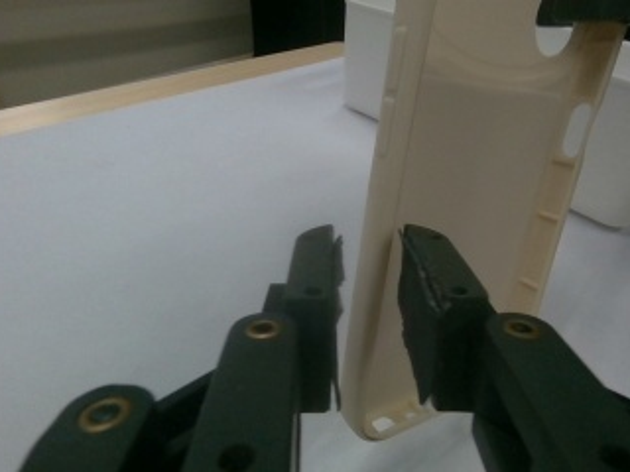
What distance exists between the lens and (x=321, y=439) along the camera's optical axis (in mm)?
167

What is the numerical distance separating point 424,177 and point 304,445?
4.38 inches

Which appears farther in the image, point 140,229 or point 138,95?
point 138,95

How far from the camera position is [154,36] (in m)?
1.475

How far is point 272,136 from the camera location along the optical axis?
0.352m

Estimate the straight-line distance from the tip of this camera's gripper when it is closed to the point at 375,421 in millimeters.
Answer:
63

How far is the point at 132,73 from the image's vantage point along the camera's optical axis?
1.494 m

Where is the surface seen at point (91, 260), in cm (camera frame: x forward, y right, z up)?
(23.2, -12.0, -1.3)

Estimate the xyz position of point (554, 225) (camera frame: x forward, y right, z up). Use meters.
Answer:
(0.163, 0.093, 0.004)

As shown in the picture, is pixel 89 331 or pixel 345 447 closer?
pixel 345 447

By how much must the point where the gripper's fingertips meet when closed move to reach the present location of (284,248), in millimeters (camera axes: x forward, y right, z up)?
(136, -30, 0)

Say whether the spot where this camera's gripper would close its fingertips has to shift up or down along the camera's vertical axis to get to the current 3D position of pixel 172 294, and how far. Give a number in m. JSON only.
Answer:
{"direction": "down", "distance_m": 0.022}

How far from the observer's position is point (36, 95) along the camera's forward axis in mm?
1320

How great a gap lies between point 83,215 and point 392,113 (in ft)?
0.750

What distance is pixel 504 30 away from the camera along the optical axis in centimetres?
12.3

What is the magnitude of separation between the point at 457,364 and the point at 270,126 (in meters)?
0.320

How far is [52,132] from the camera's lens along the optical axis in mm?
330

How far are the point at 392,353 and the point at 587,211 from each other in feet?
0.740

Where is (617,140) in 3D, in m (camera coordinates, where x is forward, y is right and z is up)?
(0.252, 0.183, 0.058)

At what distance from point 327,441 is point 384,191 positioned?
11.4cm

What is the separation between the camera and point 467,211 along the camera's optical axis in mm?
146

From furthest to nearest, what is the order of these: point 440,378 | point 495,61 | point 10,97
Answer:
point 10,97 → point 495,61 → point 440,378

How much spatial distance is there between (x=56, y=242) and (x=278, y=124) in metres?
0.198

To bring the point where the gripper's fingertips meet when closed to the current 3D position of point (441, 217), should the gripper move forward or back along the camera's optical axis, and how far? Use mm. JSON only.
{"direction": "forward", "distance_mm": 26}

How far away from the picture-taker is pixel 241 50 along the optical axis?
1744 millimetres

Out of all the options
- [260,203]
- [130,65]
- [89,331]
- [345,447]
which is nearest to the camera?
[345,447]
